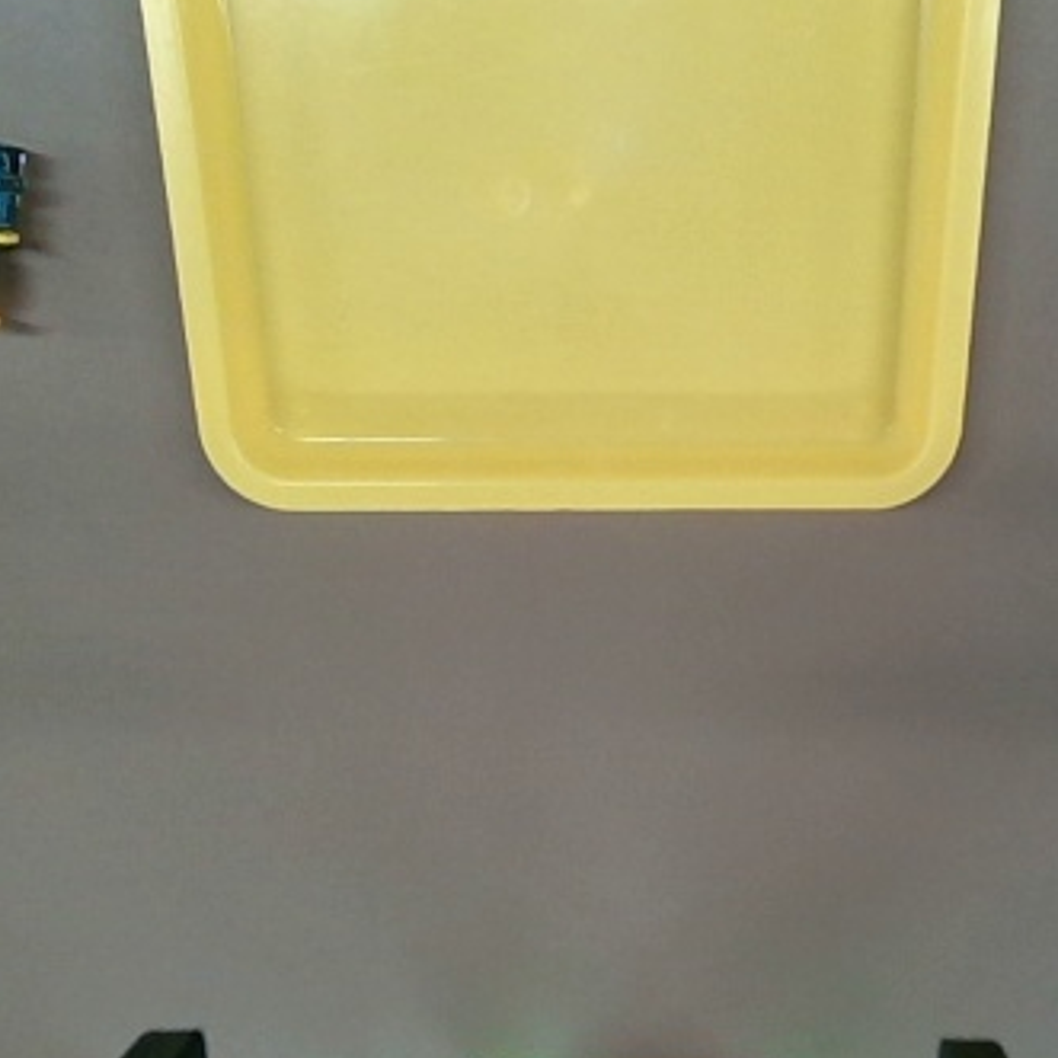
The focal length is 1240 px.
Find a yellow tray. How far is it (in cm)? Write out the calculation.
Position in the image: (580, 151)
Endpoints: (167, 177), (982, 177)
Span in the image = 982 - 167 = 815 px
Physical span ≈ 33.4 cm
Depth = focal length × physical span / span in the image = 1240 × 33.4 / 815 = 50.8 cm
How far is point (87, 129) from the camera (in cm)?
51.8
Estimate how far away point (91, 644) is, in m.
0.602
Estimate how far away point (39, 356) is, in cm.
55.2
